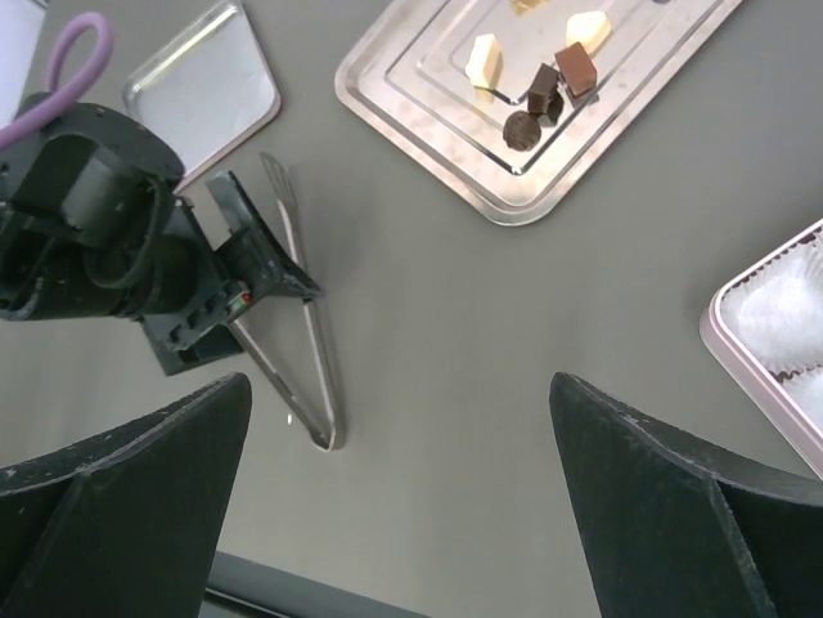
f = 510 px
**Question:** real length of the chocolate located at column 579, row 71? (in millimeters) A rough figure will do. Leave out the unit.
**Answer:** 39

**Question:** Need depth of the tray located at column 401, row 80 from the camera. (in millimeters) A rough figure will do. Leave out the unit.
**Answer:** 459

